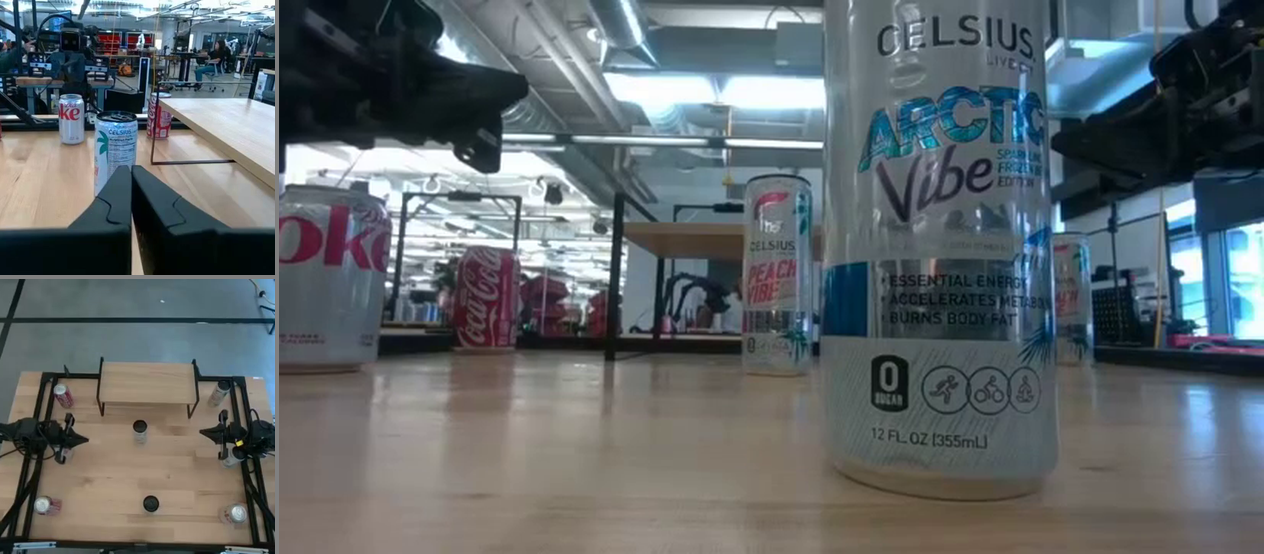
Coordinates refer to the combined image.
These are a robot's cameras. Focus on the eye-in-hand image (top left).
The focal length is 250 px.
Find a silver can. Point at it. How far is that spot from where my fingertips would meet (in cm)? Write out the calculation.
Where the fingertips would meet: at (127, 180), depth: about 10.9 cm
Silver can: at (71, 118), depth: about 61.5 cm
Ahead = object depth - fingertip depth = 61.5 - 10.9 = 50.6 cm
Right of the fingertips: about -8.9 cm
Down from the fingertips: about -6.6 cm
Total distance = sqrt(ahead^2 + right^2 + down^2) = sqrt(50.6^2 + (-8.9)^2 + (-6.6)^2) = 51.8 cm
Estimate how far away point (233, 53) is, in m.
4.148
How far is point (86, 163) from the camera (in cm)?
54.5
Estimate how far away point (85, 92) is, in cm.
71.3
